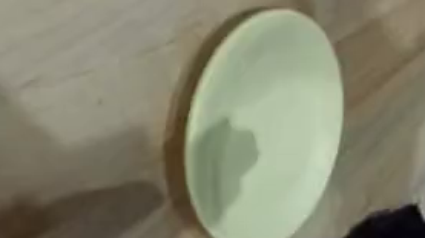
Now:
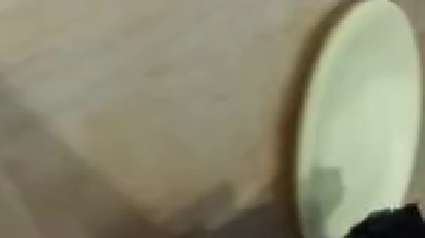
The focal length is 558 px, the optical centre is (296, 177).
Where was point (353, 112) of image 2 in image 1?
[260, 110]
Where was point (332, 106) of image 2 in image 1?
[231, 106]
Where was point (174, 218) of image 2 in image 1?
[55, 203]
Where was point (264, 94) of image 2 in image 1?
[151, 98]
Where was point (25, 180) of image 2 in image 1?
out of view
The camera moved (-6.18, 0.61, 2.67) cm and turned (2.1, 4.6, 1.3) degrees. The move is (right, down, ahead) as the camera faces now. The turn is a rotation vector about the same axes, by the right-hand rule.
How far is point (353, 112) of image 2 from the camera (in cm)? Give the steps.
Same point in image 1: (260, 110)
Lens distortion: small
Without the rotation = (260, 110) rotated by (-2.1, -4.6, -1.3) degrees = (214, 132)
Parallax in x = 214 - 353 = -139 px
Pixels from centre = 214 - 296 = -82 px
Depth = (focal length · move right - pixels from centre · move ahead) / parallax = (558 · (-6.18) - (-82) · 2.67) / (-139) = (-3448.44 - (-218.94)) / (-139) = -3229.5 / (-139) = 23.2 cm
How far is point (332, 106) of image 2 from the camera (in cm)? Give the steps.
Same point in image 1: (231, 106)
Lens distortion: small
Without the rotation = (231, 106) rotated by (-2.1, -4.6, -1.3) degrees = (184, 128)
Parallax in x = 184 - 332 = -148 px
Pixels from centre = 184 - 296 = -112 px
Depth = (focal length · move right - pixels from centre · move ahead) / parallax = (558 · (-6.18) - (-112) · 2.67) / (-148) = (-3448.44 - (-299.04)) / (-148) = -3149.4 / (-148) = 21.3 cm
